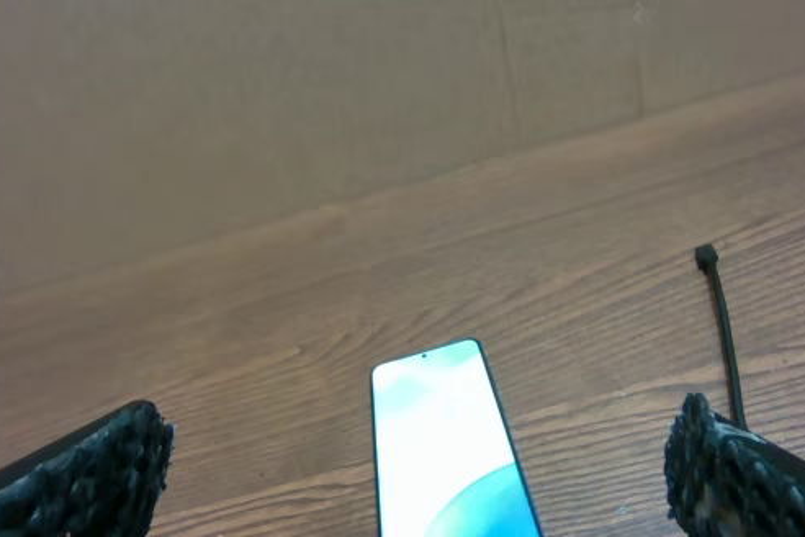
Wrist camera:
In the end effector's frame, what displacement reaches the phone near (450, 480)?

Head 1.3 cm right, 15.2 cm down and 11.6 cm forward.

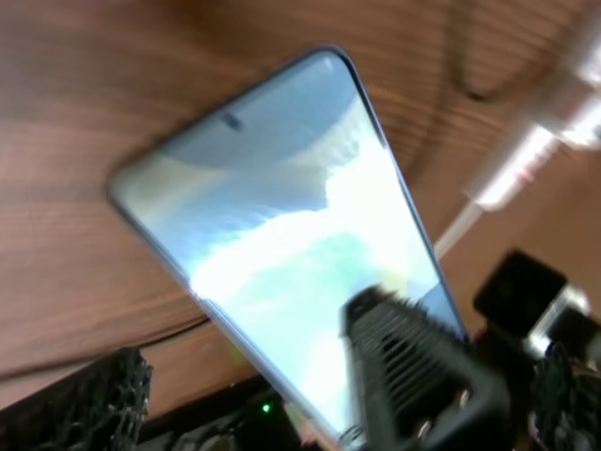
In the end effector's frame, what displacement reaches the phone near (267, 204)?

Head 2.3 cm left, 2.5 cm up and 4.1 cm forward.

